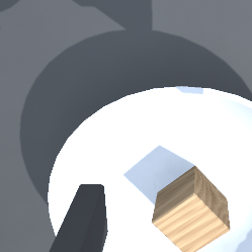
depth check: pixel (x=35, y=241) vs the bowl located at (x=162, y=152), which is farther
pixel (x=35, y=241)
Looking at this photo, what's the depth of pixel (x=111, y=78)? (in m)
about 0.228 metres
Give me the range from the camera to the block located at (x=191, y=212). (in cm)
about 21.1 centimetres
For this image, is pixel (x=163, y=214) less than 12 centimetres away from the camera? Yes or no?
no
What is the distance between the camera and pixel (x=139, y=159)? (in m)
about 0.242 metres
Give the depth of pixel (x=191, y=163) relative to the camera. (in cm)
about 23.6 centimetres
